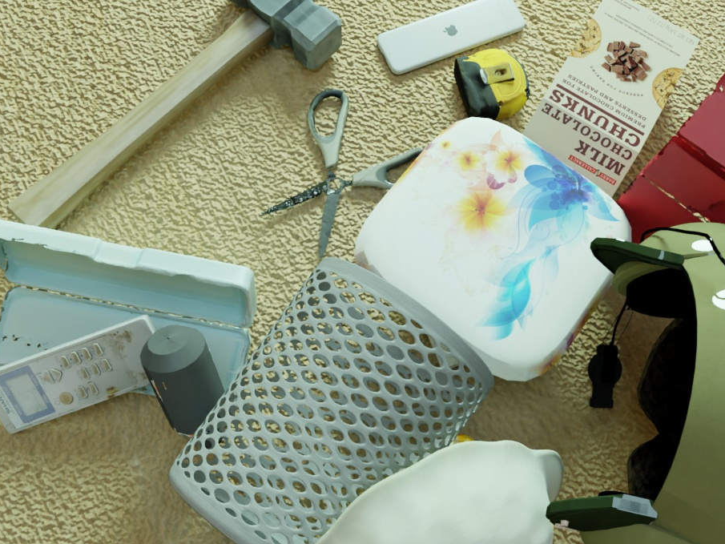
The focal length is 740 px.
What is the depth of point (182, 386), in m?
0.517
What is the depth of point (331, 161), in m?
0.649
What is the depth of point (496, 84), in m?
0.668
